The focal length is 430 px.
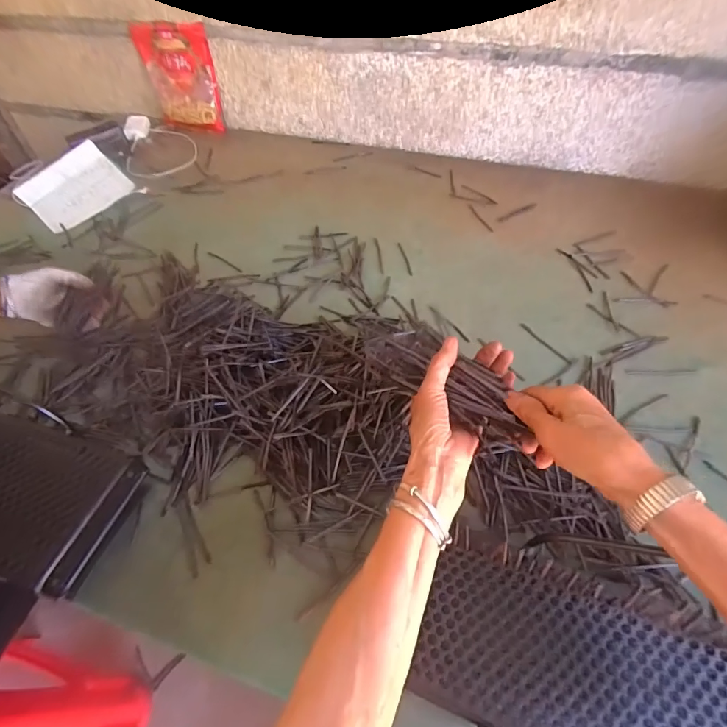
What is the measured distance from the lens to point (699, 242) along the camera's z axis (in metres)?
0.820

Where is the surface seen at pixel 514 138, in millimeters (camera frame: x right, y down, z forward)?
(342, -508, 972)

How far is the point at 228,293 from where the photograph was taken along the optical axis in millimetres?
752

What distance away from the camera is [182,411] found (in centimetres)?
58.2

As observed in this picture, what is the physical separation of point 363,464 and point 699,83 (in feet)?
3.146

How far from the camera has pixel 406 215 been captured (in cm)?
87.7

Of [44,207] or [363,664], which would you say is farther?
[44,207]

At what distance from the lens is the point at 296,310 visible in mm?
736

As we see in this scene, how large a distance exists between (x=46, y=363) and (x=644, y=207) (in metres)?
1.121

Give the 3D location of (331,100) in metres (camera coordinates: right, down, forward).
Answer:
(-0.076, -0.626, 1.024)

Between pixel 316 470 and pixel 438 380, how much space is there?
0.719 ft

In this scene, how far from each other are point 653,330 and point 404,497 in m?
0.571

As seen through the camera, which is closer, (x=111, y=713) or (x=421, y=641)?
(x=421, y=641)

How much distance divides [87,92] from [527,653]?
158.4 cm

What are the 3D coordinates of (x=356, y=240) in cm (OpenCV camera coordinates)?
(-1.4, -23.9, 84.0)

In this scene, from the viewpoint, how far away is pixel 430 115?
3.214ft

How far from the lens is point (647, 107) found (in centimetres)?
86.6

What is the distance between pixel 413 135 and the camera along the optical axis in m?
1.026

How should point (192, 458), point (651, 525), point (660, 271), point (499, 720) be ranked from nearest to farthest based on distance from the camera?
point (651, 525)
point (499, 720)
point (192, 458)
point (660, 271)

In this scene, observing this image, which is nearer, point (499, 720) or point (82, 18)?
point (499, 720)

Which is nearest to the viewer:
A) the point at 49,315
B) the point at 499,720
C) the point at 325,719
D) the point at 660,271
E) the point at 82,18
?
the point at 325,719

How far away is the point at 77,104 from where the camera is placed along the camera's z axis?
122.2 cm

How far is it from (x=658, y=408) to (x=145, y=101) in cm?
139.9
